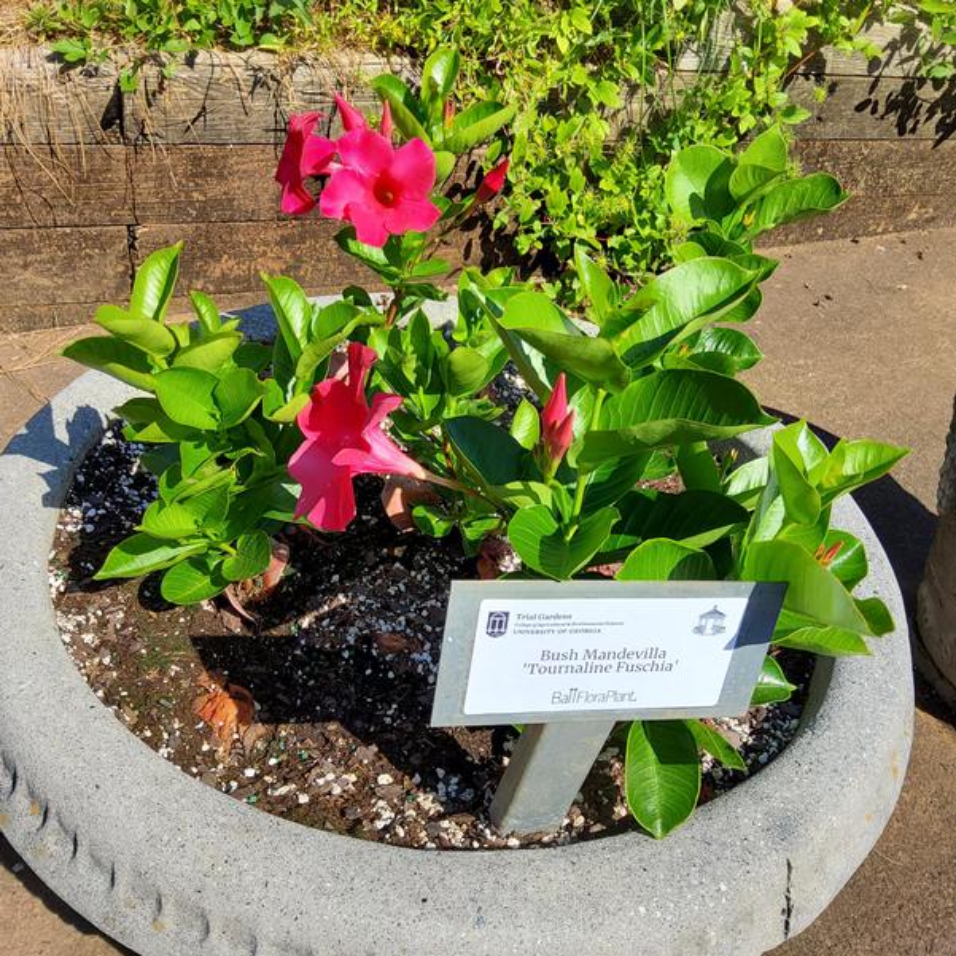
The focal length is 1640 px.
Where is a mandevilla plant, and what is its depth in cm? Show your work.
Pixel: (455, 419)
Endpoints: (105, 310), (875, 476)
Apparent span = √((875 − 105)² + (476 − 310)²) = 788 px
Physical span ≈ 40.6 cm
Depth = focal length × physical span ÷ apparent span = 1640 × 40.6 ÷ 788 = 84.5 cm
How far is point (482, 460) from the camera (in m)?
0.835
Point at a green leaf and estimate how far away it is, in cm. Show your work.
Pixel: (672, 414)
Endpoints: (586, 435), (753, 396)
Apparent span = √((753 − 586)² + (435 − 396)²) = 171 px
Physical span ≈ 7.7 cm
Depth = focal length × physical span ÷ apparent span = 1640 × 7.7 ÷ 171 = 73.8 cm
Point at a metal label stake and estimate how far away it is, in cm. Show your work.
Pixel: (594, 670)
Endpoints: (431, 721), (778, 613)
Apparent span = √((778 − 431)² + (721 − 613)²) = 363 px
Physical span ≈ 16.4 cm
Depth = focal length × physical span ÷ apparent span = 1640 × 16.4 ÷ 363 = 74.1 cm
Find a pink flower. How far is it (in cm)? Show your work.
Pixel: (344, 444)
Endpoints: (323, 530), (368, 349)
Apparent span = √((368 − 323)² + (530 − 349)²) = 187 px
Physical span ≈ 8.5 cm
Depth = focal length × physical span ÷ apparent span = 1640 × 8.5 ÷ 187 = 74.5 cm
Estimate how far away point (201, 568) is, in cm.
93.2
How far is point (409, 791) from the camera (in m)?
0.892
